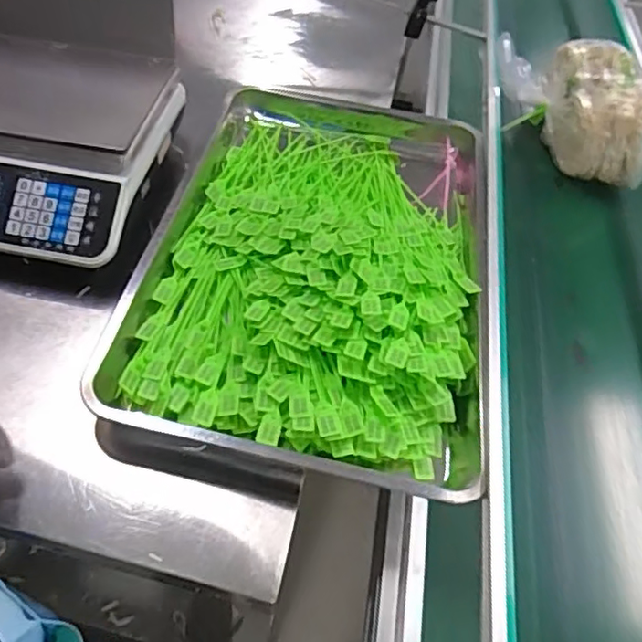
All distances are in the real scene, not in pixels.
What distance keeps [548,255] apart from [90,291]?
2.374 ft

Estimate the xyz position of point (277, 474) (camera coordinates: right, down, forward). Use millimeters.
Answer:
(-47, 157, 629)

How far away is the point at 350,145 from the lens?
902 mm

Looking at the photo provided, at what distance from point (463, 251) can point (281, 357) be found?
1.002ft

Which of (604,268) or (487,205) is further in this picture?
(604,268)

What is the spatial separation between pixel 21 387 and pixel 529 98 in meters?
0.936

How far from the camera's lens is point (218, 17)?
44.22 inches

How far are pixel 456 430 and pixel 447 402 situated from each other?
4.8cm

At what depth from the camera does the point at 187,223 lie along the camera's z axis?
75.3 cm

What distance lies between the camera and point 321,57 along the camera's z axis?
1087mm

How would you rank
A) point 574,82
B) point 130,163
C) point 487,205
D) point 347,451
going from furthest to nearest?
point 574,82, point 487,205, point 130,163, point 347,451

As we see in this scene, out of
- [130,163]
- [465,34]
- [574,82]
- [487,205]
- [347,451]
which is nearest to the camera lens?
[347,451]

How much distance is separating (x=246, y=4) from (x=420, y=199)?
67.8 centimetres

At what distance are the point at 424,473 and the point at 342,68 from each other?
0.809 m

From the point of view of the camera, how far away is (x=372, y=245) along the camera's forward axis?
0.721 metres

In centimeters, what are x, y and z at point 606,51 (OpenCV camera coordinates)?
(47.8, -45.4, 98.5)

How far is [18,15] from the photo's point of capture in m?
0.835

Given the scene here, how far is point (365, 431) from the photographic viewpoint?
1.877 ft

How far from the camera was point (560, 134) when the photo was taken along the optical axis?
981 millimetres

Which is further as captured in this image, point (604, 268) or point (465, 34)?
point (465, 34)

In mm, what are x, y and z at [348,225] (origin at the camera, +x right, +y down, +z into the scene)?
(32, -120, 722)

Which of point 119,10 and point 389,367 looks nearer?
point 389,367

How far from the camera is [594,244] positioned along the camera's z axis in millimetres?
972
